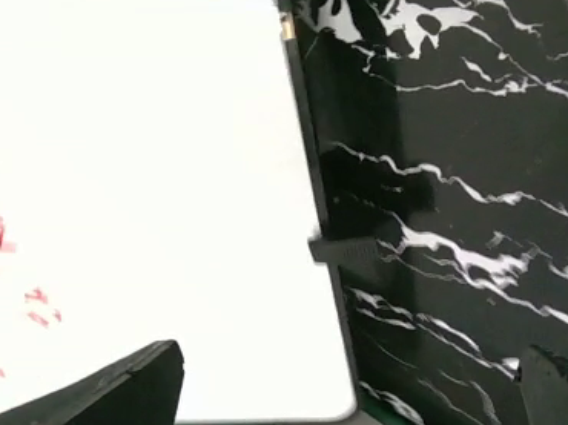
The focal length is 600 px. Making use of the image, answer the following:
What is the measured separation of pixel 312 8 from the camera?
0.243 metres

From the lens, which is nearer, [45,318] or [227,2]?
[227,2]

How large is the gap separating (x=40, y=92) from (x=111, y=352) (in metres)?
0.156

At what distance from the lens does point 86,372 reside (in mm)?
360

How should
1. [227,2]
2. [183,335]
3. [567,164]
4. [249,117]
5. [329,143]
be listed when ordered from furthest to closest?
1. [183,335]
2. [329,143]
3. [249,117]
4. [227,2]
5. [567,164]

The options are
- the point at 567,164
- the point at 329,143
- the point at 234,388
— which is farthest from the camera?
the point at 234,388

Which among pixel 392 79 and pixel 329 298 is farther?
pixel 329 298

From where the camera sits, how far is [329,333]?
0.310m

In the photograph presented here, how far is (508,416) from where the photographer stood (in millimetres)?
288

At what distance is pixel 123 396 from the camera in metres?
0.114

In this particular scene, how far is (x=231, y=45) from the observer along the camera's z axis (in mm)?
228

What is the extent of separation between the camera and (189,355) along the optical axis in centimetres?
33.7

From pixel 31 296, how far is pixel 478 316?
0.753ft

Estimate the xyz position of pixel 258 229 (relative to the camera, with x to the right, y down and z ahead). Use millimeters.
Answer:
(-11, 8, 276)

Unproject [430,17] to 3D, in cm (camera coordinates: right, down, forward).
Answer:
(4.9, -6.5, 20.3)

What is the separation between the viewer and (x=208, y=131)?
0.822ft

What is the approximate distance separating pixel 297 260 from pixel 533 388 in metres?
0.162

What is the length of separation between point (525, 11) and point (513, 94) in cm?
2.7

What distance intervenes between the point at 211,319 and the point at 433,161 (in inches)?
5.85

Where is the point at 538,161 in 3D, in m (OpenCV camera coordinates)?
(0.087, -0.018, 0.199)

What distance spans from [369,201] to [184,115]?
91mm

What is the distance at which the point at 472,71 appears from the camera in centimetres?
20.2

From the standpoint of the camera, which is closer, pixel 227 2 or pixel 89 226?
pixel 227 2
